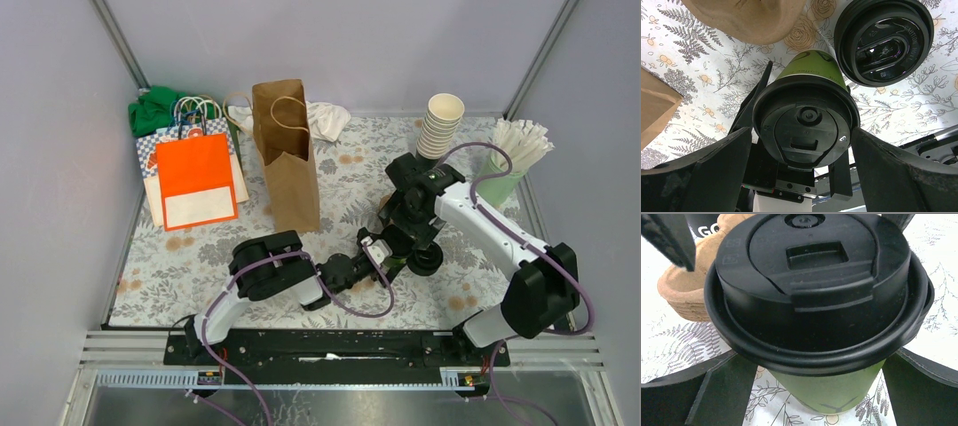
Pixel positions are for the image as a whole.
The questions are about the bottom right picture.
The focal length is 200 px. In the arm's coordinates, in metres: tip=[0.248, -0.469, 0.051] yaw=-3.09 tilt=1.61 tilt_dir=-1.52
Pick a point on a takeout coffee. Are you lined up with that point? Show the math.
Takeout coffee: pixel (813, 283)
Spot straight below the gripper: (819, 339)
Gap right in the image: about 0.007 m (measured parallel to the ground, though from here the point appears left of the landing spot)
Gap up in the image: about -0.038 m (measured parallel to the ground, though from here the point appears above the landing spot)
Image right, in the arm's axes = (cos(yaw), sin(yaw)) = (cos(-3.09), sin(-3.09)) = (-0.999, -0.052)
Image up, in the arm's axes = (-sin(yaw), cos(yaw)) = (0.052, -0.999)
Move = gap right * image right + gap up * image up = 0.007 * (-0.999, -0.052) + (-0.038) * (0.052, -0.999) = (-0.009, 0.038) m
Target = tip + move = (0.248, -0.469) + (-0.009, 0.038) = (0.239, -0.431) m
Distance to move = sqrt((-0.009)^2 + 0.038^2) = 0.039 m
Lined up (within 0.02 m)? 0.039 >= 0.02, so no
